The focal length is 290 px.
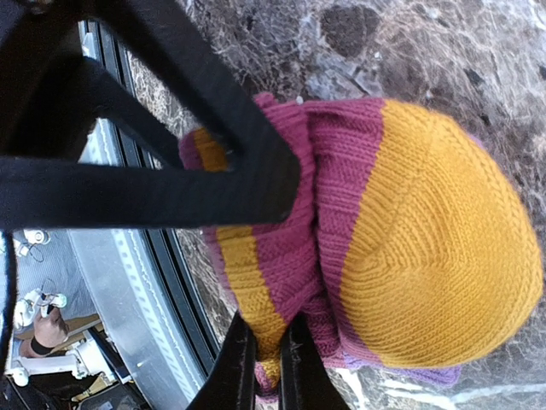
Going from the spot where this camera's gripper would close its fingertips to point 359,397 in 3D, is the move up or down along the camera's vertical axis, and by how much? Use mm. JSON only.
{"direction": "down", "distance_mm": 51}

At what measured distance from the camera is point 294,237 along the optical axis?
0.07 meters

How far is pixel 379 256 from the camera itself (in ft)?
0.21

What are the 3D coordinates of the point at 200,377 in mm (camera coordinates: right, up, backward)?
(-55, -146, -216)

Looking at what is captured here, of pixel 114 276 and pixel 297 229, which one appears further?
pixel 114 276

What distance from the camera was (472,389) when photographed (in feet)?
0.21

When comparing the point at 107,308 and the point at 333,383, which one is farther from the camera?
the point at 107,308

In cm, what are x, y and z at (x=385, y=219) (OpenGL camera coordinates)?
(2.7, -0.3, -6.2)

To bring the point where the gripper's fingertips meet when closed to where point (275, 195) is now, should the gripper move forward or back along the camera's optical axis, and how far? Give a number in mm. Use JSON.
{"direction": "back", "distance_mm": 17}

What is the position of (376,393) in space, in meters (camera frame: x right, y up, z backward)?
(0.044, -0.074, -0.094)

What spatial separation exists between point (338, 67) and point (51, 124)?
3.69 inches

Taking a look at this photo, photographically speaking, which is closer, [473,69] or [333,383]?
[473,69]

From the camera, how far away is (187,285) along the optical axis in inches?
6.82

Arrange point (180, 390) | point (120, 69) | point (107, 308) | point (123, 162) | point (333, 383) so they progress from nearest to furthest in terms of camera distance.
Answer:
point (333, 383) → point (120, 69) → point (123, 162) → point (180, 390) → point (107, 308)

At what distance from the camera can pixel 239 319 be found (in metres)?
0.07

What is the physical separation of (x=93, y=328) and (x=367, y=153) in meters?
1.05

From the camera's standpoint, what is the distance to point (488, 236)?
0.05m

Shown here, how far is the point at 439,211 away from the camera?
53 mm

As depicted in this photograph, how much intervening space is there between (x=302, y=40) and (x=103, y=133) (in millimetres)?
184

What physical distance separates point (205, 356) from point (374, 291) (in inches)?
6.70

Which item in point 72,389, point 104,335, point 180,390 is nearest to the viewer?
point 180,390

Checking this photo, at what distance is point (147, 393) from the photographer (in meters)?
0.48

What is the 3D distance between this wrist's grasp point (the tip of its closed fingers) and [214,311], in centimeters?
8.9

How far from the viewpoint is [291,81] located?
0.09 metres

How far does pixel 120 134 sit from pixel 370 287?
188 millimetres

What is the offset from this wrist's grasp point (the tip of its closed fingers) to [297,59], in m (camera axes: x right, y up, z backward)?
(0.009, 0.074, 0.000)

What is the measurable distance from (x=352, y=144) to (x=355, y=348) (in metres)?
0.06
